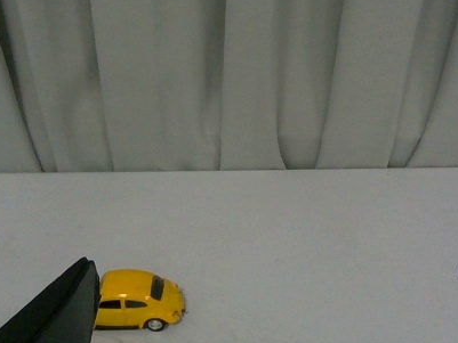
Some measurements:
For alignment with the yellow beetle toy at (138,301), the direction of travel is left.
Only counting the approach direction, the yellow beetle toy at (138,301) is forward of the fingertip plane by 8in.
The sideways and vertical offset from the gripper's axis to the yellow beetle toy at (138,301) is 3in to the left and 9in down.
